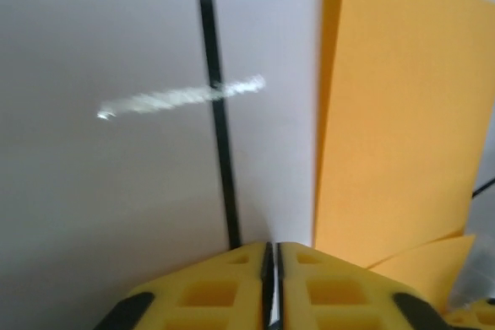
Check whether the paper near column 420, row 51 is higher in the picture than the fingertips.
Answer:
Yes.
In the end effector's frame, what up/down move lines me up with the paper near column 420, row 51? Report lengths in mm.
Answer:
It's 47 mm up in the gripper's frame.
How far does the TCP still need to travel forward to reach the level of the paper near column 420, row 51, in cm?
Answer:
5.1 cm more.
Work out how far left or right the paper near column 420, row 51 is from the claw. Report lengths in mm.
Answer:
About 52 mm to the right, I think.
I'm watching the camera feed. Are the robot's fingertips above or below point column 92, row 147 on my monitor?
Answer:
In the image, the robot's fingertips are below point column 92, row 147.
